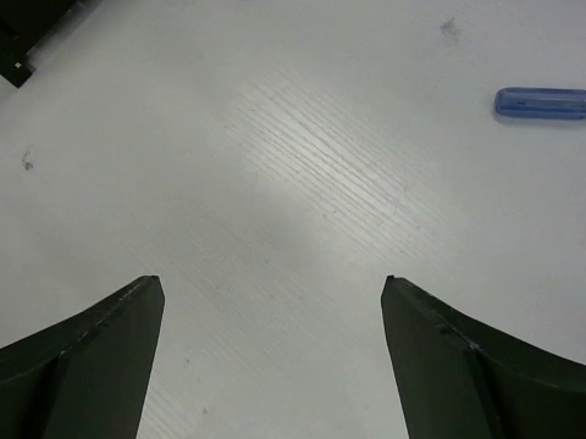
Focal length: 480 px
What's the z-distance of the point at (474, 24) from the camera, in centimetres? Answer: 37.4
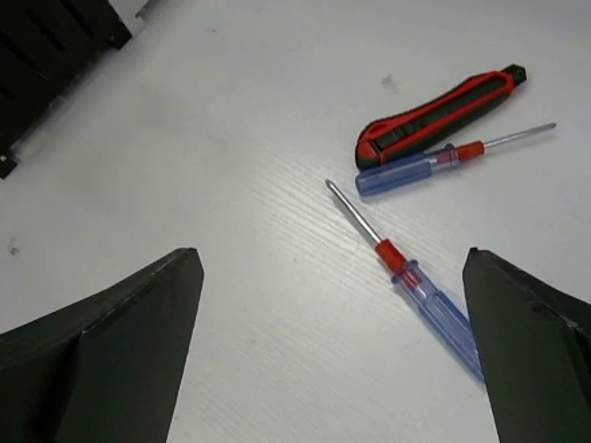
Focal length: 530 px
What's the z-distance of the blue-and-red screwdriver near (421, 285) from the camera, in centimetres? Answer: 36.0
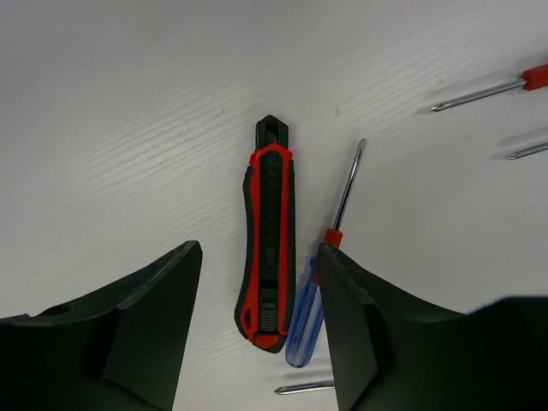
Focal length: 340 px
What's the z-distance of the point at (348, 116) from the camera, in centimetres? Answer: 20.9
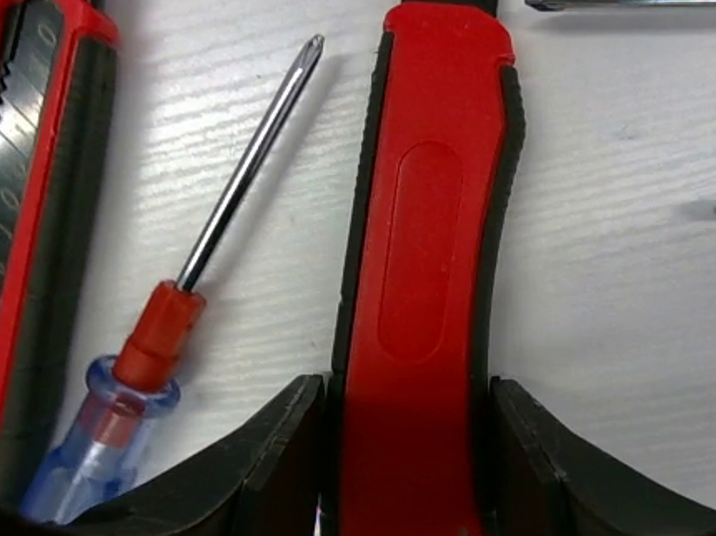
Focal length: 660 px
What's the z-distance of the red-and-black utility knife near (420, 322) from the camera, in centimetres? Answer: 12.9
